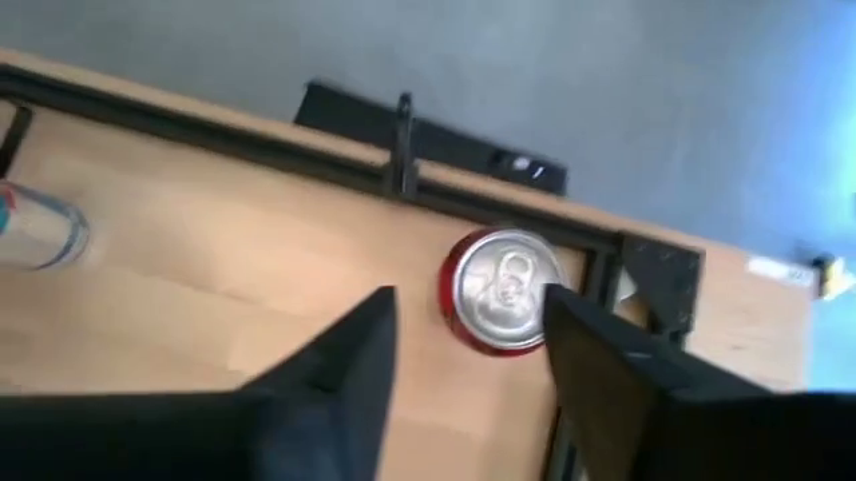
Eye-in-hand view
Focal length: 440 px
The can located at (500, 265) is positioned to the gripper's right.
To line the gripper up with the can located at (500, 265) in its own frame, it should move 23 mm to the right and 27 mm down.
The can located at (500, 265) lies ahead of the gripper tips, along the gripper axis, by 92 mm.
